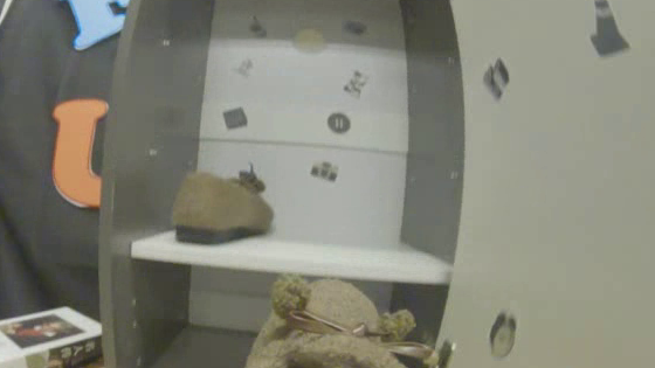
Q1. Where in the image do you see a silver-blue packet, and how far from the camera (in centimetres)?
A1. Not in frame

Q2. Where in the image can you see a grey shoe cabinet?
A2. x=158, y=166

